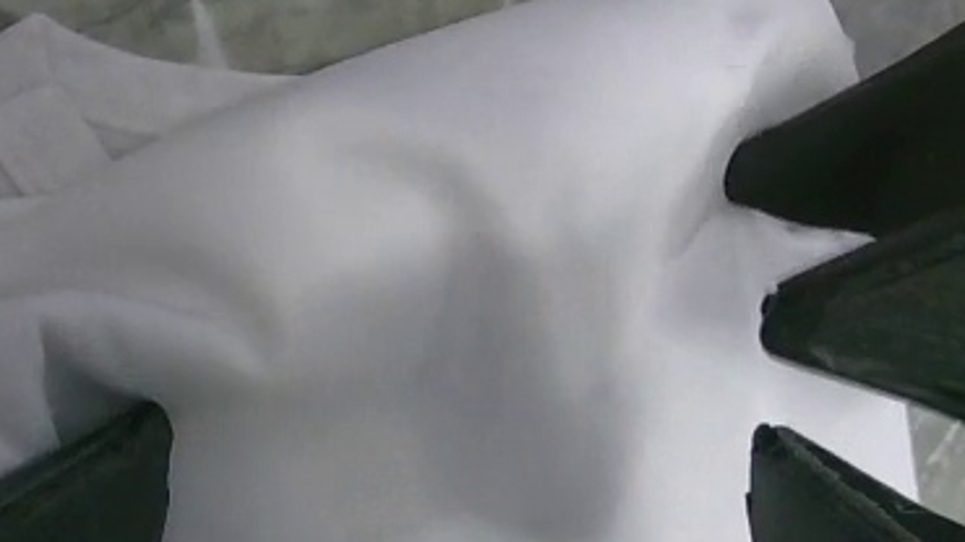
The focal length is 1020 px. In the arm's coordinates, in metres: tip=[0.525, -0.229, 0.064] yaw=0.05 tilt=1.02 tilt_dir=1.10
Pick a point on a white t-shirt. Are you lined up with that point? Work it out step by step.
White t-shirt: at (434, 287)
Where the gripper would land if lowered vertically: (356, 420)
Error right in the image ~ 0.015 m
Error up in the image ~ 0.022 m
Image right, in the arm's axes = (cos(yaw), sin(yaw)) = (cos(0.05), sin(0.05)) = (0.999, 0.050)
Image up, in the arm's axes = (-sin(yaw), cos(yaw)) = (-0.050, 0.999)
Move = error right * image right + error up * image up = 0.015 * (0.999, 0.050) + 0.022 * (-0.050, 0.999) = (0.014, 0.023) m
New position = tip + move = (0.525, -0.229) + (0.014, 0.023) = (0.539, -0.206) m
Distance to move = sqrt(0.014**2 + 0.023**2) = 0.027 m
Lined up (within 0.02 m)? 0.027 >= 0.02, so no
